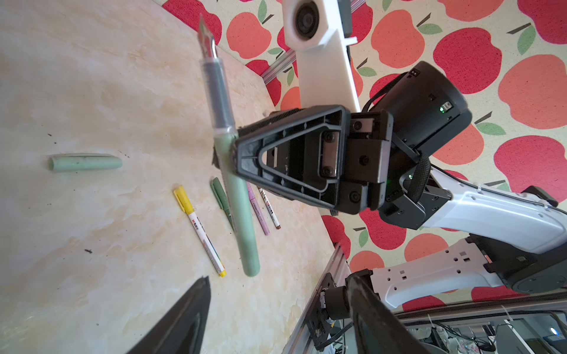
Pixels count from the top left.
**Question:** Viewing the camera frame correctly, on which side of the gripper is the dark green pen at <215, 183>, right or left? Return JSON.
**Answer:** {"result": "left"}

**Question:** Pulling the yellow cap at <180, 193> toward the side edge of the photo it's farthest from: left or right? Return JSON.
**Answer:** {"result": "right"}

